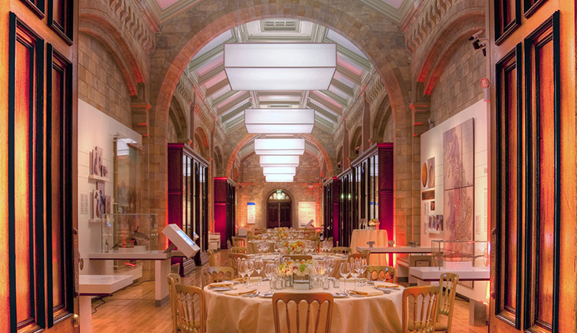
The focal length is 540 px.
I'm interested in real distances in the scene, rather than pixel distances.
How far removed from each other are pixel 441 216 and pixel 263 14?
608 centimetres

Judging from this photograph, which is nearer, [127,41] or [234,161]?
[127,41]

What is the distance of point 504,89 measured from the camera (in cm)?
299

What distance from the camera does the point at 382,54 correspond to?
40.4 feet

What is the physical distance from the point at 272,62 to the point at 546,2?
22.1 feet

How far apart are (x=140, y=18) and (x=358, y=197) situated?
856 cm

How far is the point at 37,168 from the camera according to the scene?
8.43 ft

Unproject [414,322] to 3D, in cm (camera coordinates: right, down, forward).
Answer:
(105, 131, 447)

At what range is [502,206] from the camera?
3.03 m

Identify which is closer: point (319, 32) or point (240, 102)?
point (319, 32)

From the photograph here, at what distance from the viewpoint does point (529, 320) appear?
2646 millimetres

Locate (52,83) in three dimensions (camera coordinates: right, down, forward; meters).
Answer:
(-1.23, -0.44, 2.79)

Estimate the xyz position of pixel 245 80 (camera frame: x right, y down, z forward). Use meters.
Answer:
(-0.81, -1.62, 10.12)

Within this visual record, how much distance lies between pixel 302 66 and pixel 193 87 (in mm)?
8398

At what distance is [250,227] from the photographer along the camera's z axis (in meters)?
34.6

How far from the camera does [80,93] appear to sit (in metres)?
8.34

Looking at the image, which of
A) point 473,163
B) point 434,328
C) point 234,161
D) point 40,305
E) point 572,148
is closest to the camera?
point 572,148

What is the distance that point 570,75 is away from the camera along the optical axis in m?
2.18

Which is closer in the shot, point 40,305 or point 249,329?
point 40,305

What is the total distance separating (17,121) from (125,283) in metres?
2.91

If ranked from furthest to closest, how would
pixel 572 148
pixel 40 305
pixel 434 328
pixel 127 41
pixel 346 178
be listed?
pixel 346 178
pixel 127 41
pixel 434 328
pixel 40 305
pixel 572 148

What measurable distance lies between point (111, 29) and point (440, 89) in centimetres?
656

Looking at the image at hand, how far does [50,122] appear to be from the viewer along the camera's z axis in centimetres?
269
